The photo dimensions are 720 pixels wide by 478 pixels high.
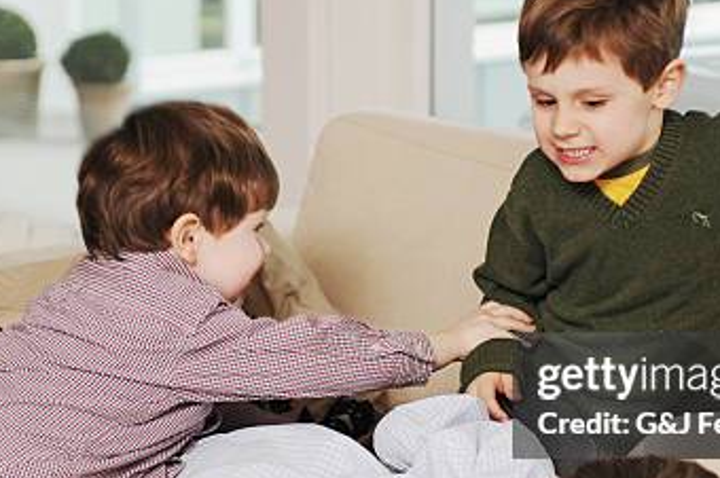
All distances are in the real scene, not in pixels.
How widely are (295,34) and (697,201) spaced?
5.70 feet

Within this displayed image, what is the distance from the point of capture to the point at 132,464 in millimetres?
2296

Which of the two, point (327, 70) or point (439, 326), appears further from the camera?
point (327, 70)

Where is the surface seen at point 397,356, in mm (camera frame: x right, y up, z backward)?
(41, -130, -2325)

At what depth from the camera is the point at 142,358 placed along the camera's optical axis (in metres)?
2.28

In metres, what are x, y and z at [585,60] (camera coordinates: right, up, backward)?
(0.25, 0.20, -2.36)

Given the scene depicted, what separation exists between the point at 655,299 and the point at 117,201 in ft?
2.07

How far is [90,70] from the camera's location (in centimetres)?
441

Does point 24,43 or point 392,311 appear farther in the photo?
point 24,43

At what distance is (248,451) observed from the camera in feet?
7.58

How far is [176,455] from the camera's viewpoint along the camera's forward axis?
2370 mm

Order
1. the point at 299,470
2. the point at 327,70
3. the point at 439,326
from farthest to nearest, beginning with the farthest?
1. the point at 327,70
2. the point at 439,326
3. the point at 299,470

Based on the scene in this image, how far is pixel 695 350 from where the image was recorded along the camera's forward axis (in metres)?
2.42

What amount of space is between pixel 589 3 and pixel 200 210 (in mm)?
497

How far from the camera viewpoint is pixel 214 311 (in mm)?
2307

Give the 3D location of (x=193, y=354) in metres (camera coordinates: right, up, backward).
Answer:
(-0.18, -0.12, -2.28)

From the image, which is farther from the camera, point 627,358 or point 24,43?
point 24,43

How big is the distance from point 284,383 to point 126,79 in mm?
2227

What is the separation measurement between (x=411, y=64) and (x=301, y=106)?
248 millimetres

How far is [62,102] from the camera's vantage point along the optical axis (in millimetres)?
4400

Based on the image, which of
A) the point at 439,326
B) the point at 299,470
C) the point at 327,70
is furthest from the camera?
the point at 327,70

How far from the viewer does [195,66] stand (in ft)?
14.3

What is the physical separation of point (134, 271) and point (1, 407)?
0.21m
